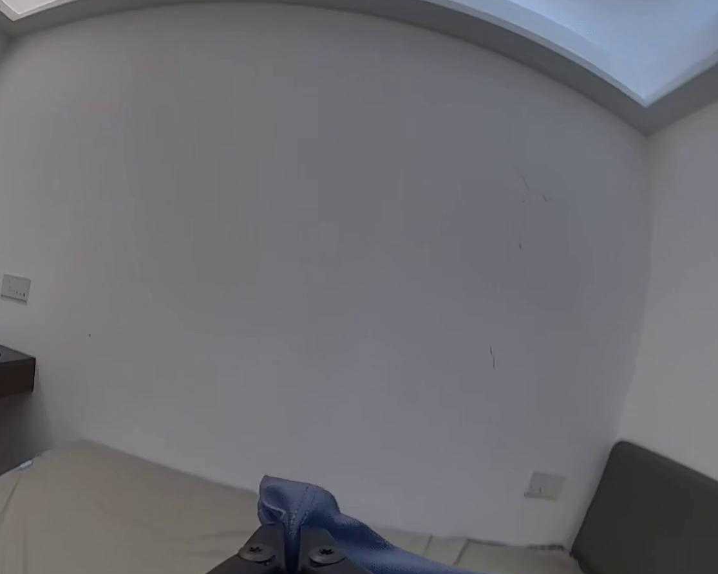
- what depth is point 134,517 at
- 68.3 centimeters
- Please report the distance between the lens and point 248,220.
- 113.9 centimeters
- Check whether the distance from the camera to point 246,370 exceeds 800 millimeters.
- Yes
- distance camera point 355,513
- 106.2 centimeters
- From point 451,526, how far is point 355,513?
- 36.3 centimeters
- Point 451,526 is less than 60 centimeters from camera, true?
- No
